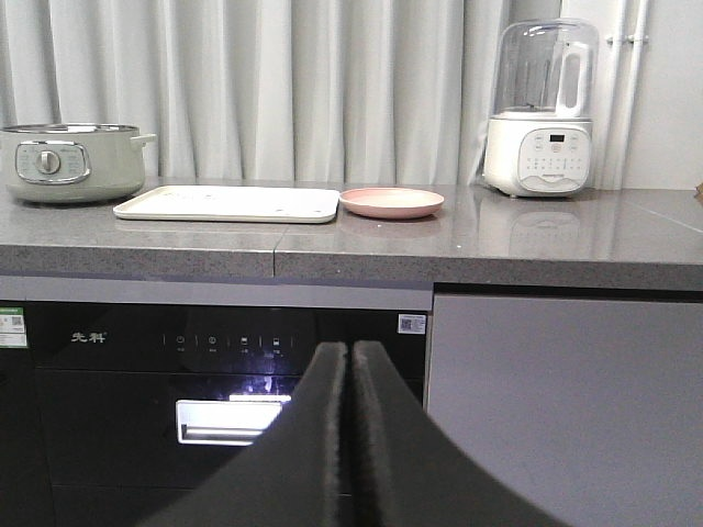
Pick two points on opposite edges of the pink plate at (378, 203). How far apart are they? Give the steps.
Physical size ~ 17.9 cm
Edges: (342, 203), (442, 203)
Apparent size = 442 - 342 = 100 px
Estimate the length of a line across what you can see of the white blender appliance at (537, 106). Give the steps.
Physical size ~ 22.2 cm
Edges: (493, 104), (590, 110)
Apparent size = sqrt((590 - 493)**2 + (110 - 104)**2) = 97 px
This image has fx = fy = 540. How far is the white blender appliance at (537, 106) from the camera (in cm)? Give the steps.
Depth = focal length * physical size / apparent size = 540 * 22.2 / 97 = 123.6 cm
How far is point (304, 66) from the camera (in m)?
1.327
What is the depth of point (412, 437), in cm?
8.0
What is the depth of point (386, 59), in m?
1.288
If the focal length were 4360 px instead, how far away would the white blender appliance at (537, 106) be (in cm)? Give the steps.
Depth = focal length * physical size / apparent size = 4360 * 22.2 / 97 = 997.9 cm
